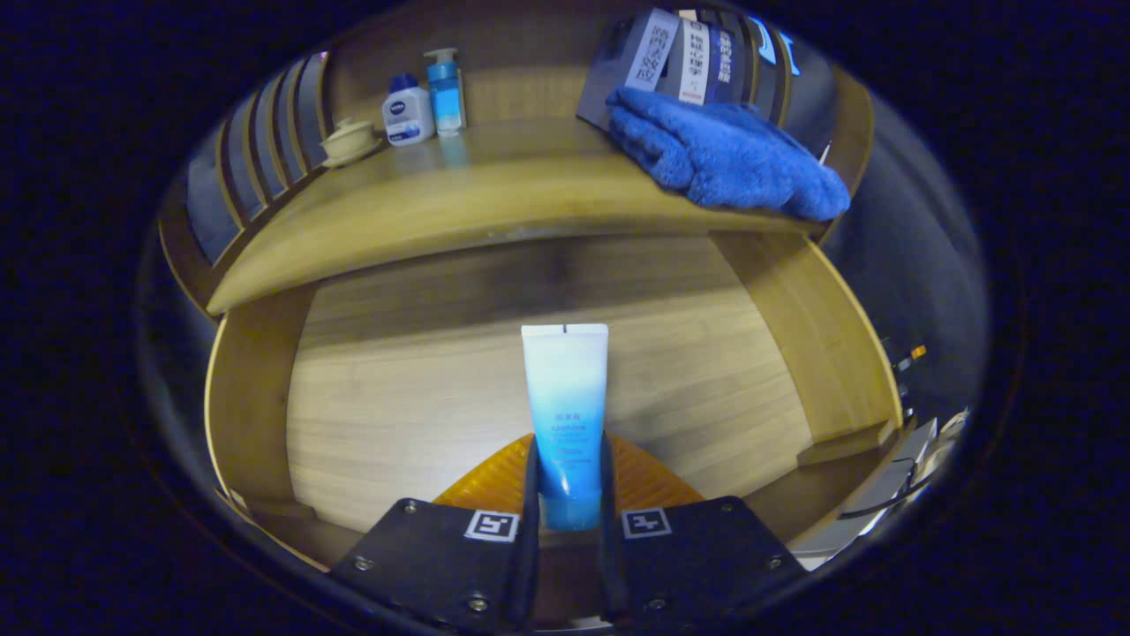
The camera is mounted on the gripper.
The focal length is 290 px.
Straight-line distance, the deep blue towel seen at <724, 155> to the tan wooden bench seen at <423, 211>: 170 mm.
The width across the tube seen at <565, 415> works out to 31 mm.
